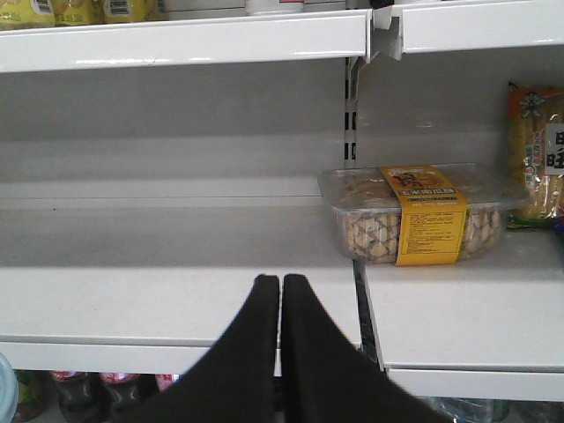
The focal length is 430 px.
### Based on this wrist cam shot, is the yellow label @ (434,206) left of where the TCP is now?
no

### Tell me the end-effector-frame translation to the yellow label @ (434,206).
right 17.5 cm / down 11.6 cm / forward 35.8 cm

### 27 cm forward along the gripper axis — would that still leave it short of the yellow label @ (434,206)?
yes

